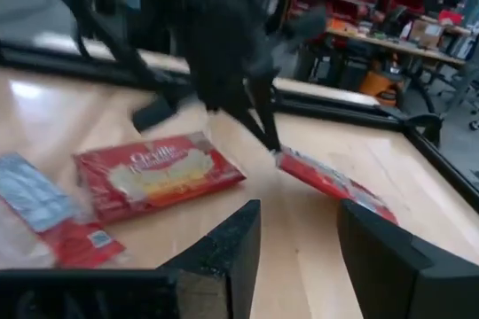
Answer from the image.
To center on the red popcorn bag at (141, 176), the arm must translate left.
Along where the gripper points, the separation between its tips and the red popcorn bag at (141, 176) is 17 cm.
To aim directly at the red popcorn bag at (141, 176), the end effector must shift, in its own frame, down.
